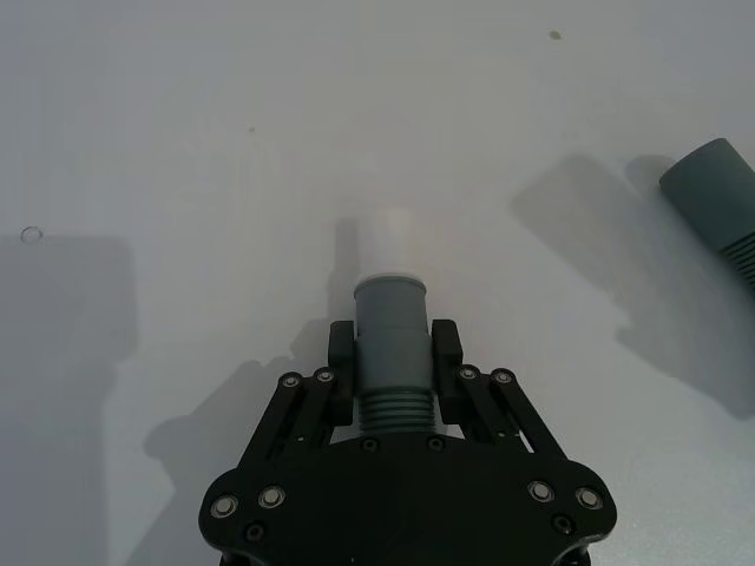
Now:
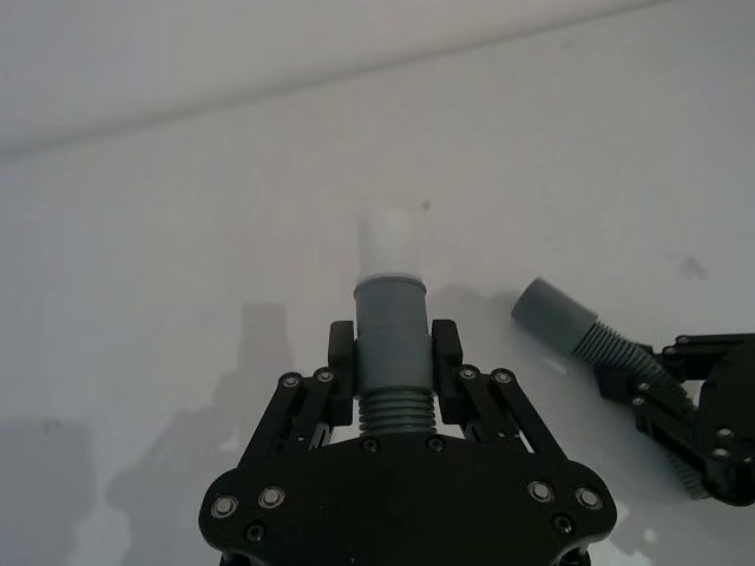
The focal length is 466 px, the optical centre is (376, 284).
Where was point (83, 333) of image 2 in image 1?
[93, 177]
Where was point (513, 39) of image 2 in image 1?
out of view
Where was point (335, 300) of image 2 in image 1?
[409, 179]
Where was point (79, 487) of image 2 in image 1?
[83, 365]
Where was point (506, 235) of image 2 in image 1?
[623, 130]
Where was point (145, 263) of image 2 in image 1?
[175, 100]
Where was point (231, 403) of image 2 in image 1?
[273, 289]
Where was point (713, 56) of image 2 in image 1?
out of view
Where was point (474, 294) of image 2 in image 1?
[578, 197]
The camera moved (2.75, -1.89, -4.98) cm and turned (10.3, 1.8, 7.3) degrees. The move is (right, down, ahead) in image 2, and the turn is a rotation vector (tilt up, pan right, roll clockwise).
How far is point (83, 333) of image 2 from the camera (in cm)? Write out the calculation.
Match in image 1: (93, 177)
Lens distortion: small
Without the rotation = (93, 177) rotated by (-10.3, -1.8, -7.3) degrees = (72, 299)
Shift in y = 299 − 333 = -34 px
Pixels from centre = 299 − 284 = 15 px
Depth = (focal length × move down − pixels from centre × move ahead) ÷ shift = (466 × (-1.89) − 15 × (-4.98)) ÷ (-34) = (-880.74 − (-74.7)) ÷ (-34) = -806.04 ÷ (-34) = 23.7 cm
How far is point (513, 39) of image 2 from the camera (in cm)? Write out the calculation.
Match in image 1: out of view, so can't triangulate
Depth by eye ≈ 43.4 cm
